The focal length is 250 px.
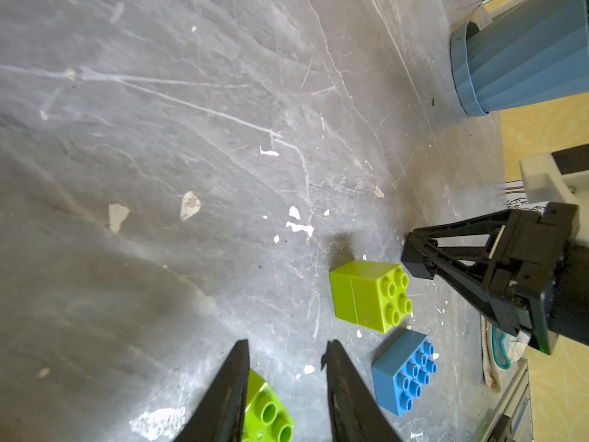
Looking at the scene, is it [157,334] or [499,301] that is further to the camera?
[499,301]

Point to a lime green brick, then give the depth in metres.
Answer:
(268, 411), 0.118 metres

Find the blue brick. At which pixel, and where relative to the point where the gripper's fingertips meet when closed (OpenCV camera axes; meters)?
[402, 376], offset (0.087, 0.064, 0.100)

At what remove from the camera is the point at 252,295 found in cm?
13.7

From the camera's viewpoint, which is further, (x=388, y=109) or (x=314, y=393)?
(x=388, y=109)

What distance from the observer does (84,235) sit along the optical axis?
91 mm

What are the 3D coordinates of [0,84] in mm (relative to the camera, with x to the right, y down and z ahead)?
(-100, -43, 78)

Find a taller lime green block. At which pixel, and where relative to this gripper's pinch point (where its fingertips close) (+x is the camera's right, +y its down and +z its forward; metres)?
[369, 295], offset (0.050, -0.006, 0.058)

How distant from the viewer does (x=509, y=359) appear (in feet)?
1.258

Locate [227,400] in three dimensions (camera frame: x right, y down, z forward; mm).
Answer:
(-18, 44, 66)

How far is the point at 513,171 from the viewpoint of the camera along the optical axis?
23.14 inches

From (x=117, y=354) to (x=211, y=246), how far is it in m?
0.054

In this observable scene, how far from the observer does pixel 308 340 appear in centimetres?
16.3

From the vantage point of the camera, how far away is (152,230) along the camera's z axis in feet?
0.348

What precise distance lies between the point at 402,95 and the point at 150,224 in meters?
0.270

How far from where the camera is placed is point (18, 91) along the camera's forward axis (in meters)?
0.080

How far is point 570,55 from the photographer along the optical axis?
292 millimetres

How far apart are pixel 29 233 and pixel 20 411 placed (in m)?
0.055

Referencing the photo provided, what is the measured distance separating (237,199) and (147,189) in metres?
0.044

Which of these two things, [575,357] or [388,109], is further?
[575,357]
